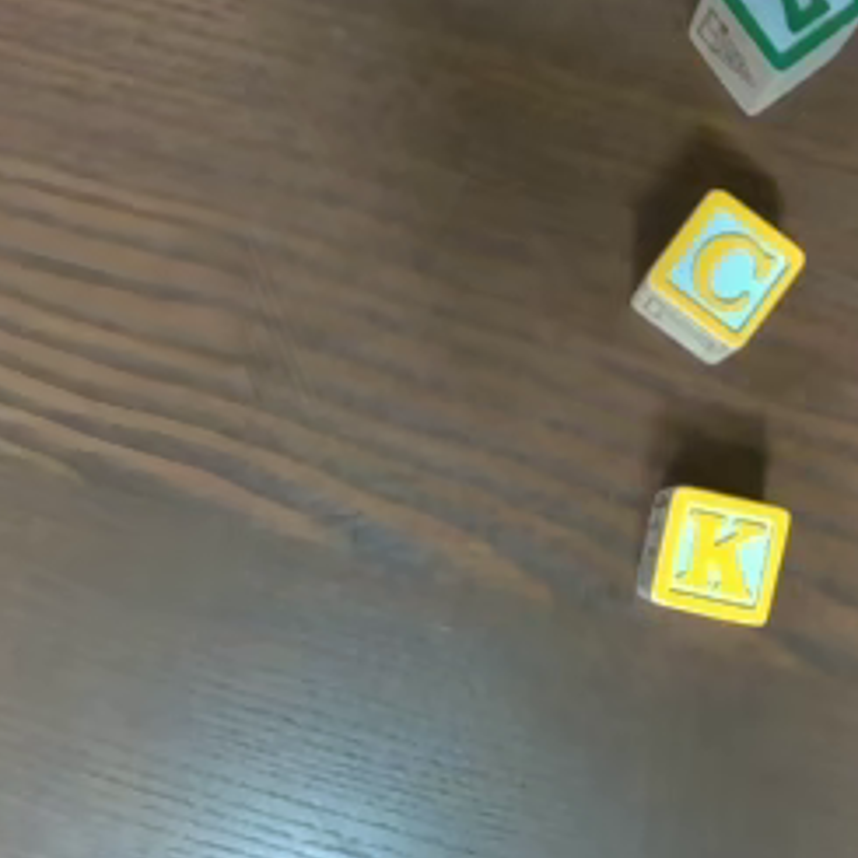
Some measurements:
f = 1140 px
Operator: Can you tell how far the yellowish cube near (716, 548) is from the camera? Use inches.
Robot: 11.2 inches
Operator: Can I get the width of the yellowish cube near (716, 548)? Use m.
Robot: 0.033 meters
